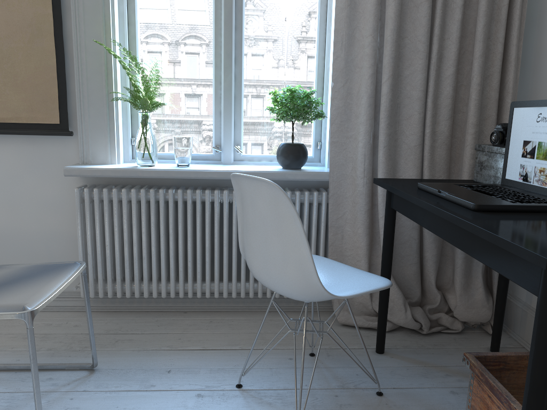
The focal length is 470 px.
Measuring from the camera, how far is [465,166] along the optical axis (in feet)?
6.97

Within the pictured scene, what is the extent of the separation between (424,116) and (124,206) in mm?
1446

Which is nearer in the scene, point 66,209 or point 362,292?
point 362,292

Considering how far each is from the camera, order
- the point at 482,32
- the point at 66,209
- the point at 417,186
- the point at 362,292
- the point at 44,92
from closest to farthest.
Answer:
1. the point at 362,292
2. the point at 417,186
3. the point at 482,32
4. the point at 44,92
5. the point at 66,209

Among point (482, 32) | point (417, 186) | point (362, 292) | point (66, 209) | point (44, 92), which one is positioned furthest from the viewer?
point (66, 209)

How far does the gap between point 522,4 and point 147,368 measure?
2.21 m

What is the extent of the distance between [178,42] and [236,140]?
56cm

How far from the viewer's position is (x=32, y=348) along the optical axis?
51.7 inches

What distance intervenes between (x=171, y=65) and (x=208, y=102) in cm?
26

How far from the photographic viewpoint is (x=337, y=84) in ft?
6.96

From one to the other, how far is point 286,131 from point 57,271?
4.38ft

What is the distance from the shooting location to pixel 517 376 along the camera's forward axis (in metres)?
1.50

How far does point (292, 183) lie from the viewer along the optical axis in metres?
2.42

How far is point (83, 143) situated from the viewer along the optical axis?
2289 mm

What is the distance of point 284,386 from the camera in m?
1.79

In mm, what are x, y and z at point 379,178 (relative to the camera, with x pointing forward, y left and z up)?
(1971, -441, 146)

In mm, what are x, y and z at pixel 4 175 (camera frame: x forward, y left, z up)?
(2317, 1318, 185)

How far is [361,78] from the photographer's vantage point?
210 centimetres

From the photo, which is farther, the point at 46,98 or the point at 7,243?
the point at 7,243

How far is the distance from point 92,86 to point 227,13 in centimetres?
73

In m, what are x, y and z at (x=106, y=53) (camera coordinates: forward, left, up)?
(2.22, 0.78, 0.75)

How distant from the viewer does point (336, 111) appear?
2.15 metres
